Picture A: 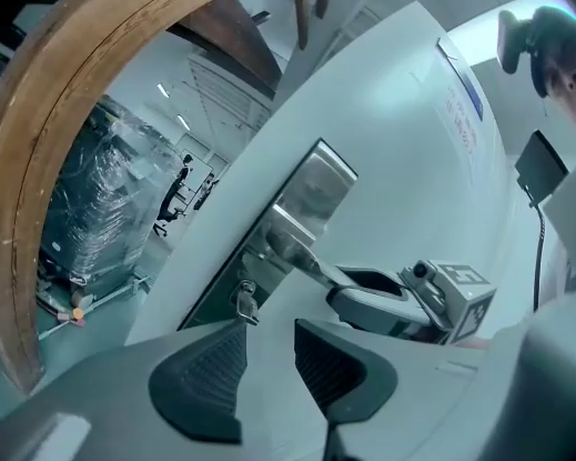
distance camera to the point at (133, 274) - 945 mm.
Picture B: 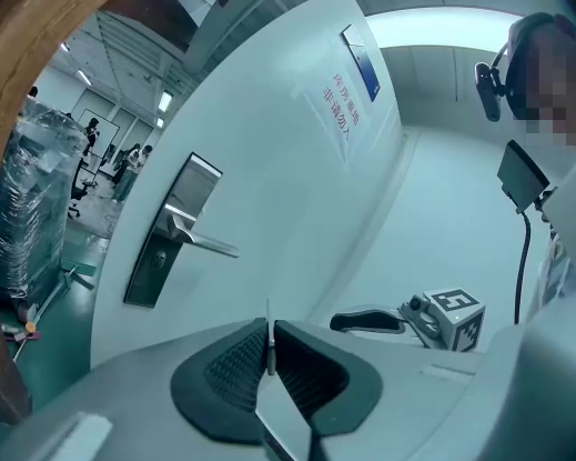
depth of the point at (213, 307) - 394 mm.
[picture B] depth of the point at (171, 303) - 309 mm.
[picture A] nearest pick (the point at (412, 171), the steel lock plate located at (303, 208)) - The steel lock plate located at (303, 208).
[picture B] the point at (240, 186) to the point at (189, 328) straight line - 394 mm.
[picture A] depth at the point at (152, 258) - 1401 mm.
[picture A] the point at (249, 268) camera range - 180 mm.
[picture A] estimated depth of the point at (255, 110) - 2297 mm.
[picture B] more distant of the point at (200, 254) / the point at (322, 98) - The point at (322, 98).
